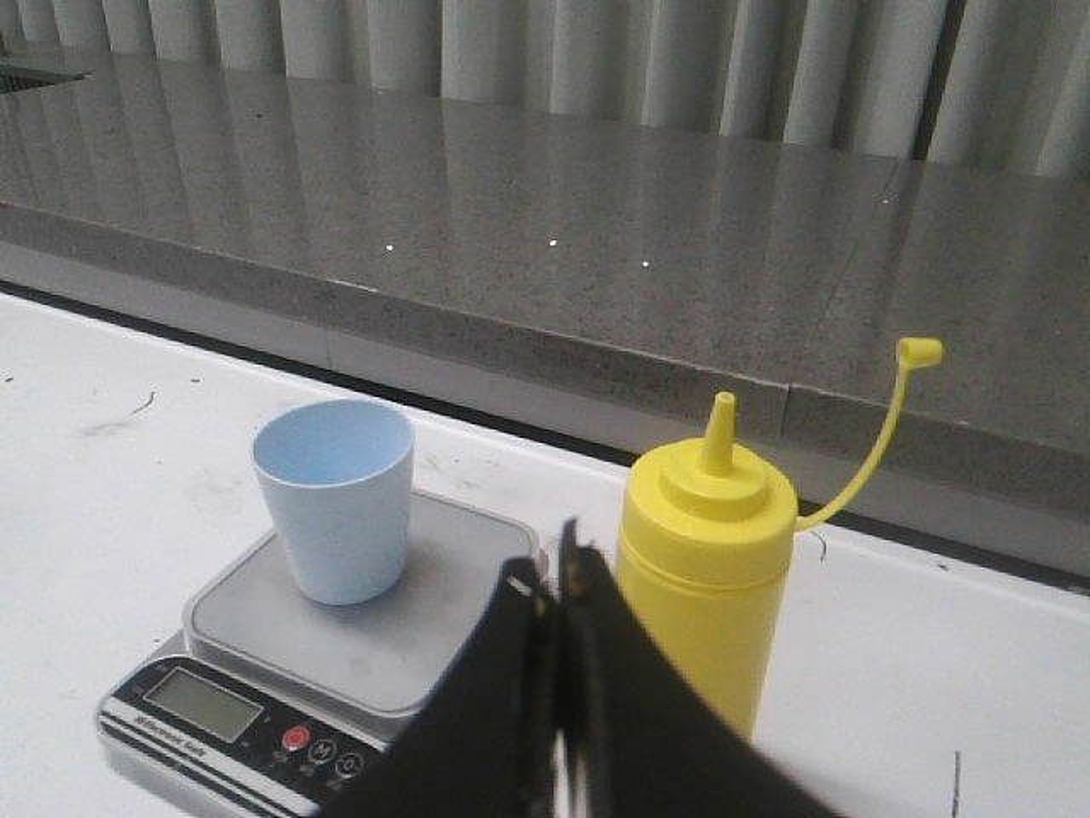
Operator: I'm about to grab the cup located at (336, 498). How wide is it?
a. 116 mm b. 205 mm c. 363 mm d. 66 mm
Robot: d
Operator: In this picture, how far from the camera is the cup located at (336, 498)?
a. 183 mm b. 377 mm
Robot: b
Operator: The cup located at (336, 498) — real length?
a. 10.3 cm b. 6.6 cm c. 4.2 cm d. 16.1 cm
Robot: a
